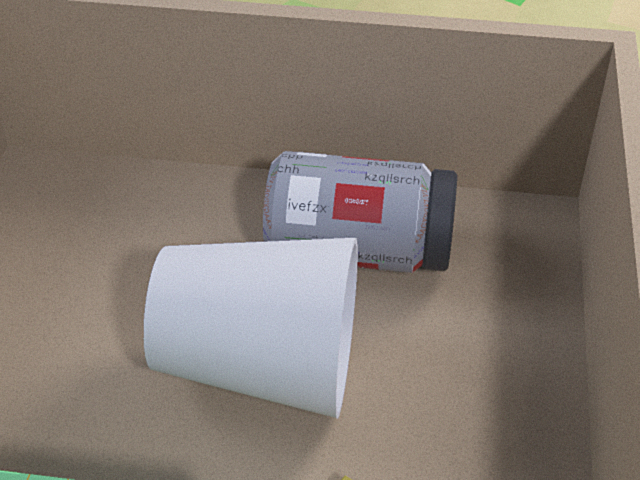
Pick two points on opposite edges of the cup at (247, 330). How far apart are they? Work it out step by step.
Real span ≈ 7.4 cm
Opposite edges: (241, 392), (256, 242)
Span in pixels = √((256 − 241)² + (392 − 242)²) = 151 px
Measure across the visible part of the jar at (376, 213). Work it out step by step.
Real span ≈ 10.5 cm
Opposite edges: (264, 202), (453, 221)
Span in pixels = √((453 − 264)² + (221 − 202)²) = 190 px
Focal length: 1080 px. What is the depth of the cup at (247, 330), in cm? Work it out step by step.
Depth = focal length × real span / span in pixels = 1080 × 7.4 / 151 = 52.9 cm
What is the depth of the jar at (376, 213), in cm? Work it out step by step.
Depth = focal length × real span / span in pixels = 1080 × 10.5 / 190 = 59.7 cm
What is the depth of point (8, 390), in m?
0.573
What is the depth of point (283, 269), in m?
0.516
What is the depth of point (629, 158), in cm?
52.8
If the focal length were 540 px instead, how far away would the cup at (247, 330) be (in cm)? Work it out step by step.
Depth = focal length × real span / span in pixels = 540 × 7.4 / 151 = 26.5 cm
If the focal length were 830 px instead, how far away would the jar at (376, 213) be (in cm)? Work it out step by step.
Depth = focal length × real span / span in pixels = 830 × 10.5 / 190 = 45.9 cm
